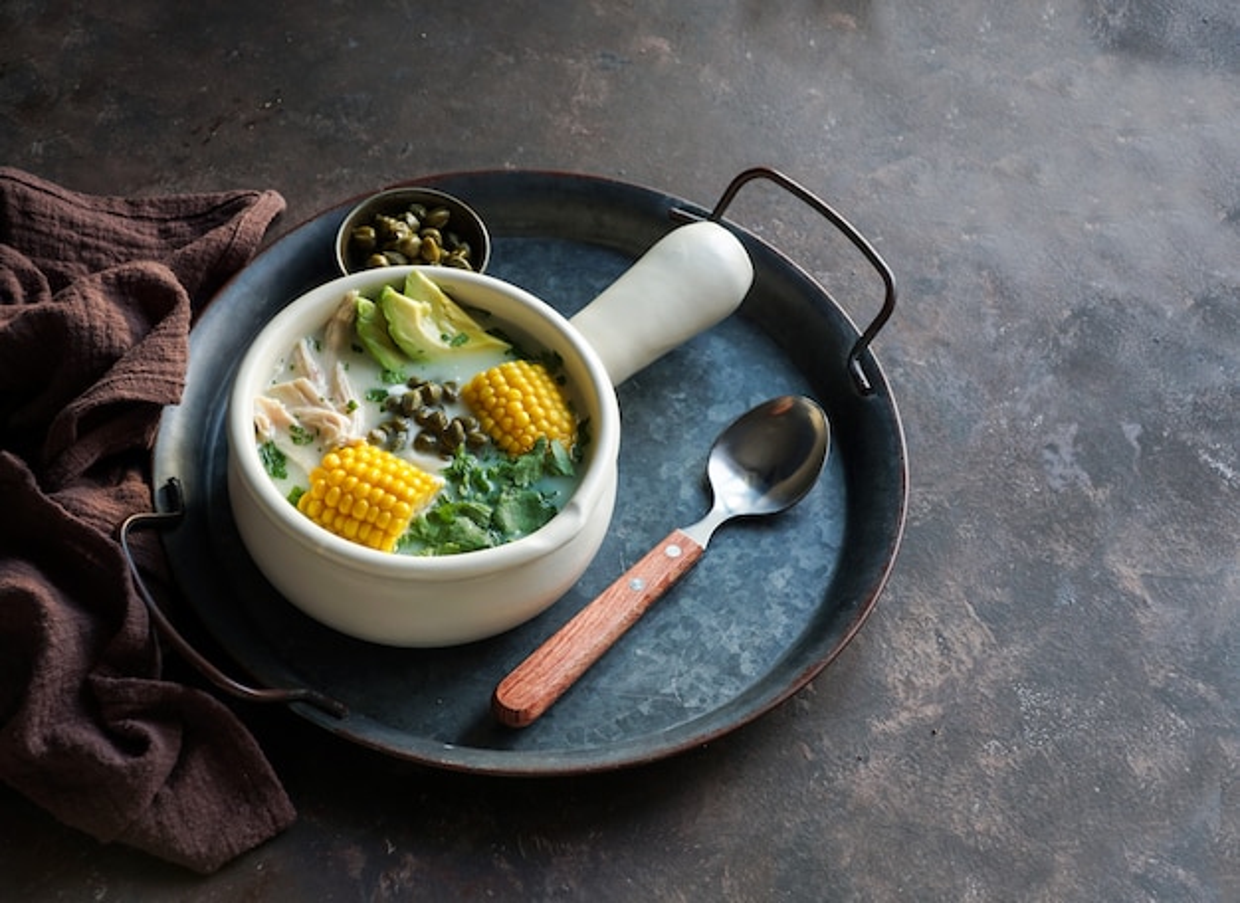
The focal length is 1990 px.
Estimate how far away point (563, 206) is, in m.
0.90
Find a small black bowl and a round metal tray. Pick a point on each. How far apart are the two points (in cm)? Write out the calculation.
Small black bowl: pixel (401, 206), depth ~ 86.3 cm
Round metal tray: pixel (664, 488), depth ~ 81.9 cm
Offset across the image ~ 16.6 cm
Depth offset = 86.3 - 81.9 = 4.4 cm
Distance = sqrt(offset across the image**2 + depth offset**2) = sqrt(16.6**2 + 4.4**2) = 17.2 cm
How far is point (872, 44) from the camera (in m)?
1.06
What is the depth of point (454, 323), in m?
0.80
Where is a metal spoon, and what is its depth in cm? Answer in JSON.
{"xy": [737, 488], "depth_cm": 81.4}
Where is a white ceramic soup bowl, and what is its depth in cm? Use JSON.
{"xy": [512, 565], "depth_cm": 72.2}
